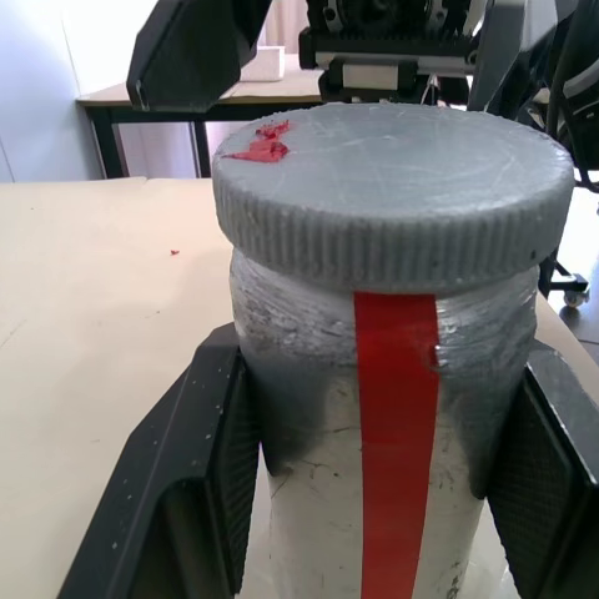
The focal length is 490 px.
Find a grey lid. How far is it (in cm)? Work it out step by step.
Position in the image: (406, 199)
Edge pixels: (216, 197), (569, 197)
Apparent span = 569 − 216 = 353 px
Physical span ≈ 4.4 cm
Depth = focal length × physical span / apparent span = 490 × 4.4 / 353 = 6.1 cm
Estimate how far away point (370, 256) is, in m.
0.06
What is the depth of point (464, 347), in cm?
6.0
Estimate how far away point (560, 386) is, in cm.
6.8
